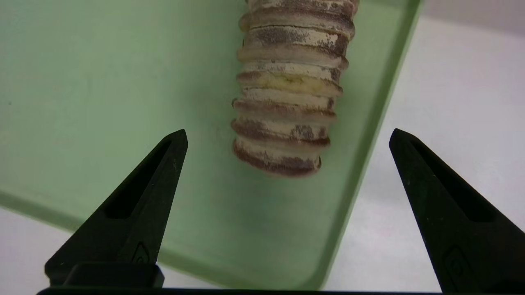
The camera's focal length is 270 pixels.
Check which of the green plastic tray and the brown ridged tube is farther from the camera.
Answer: the green plastic tray
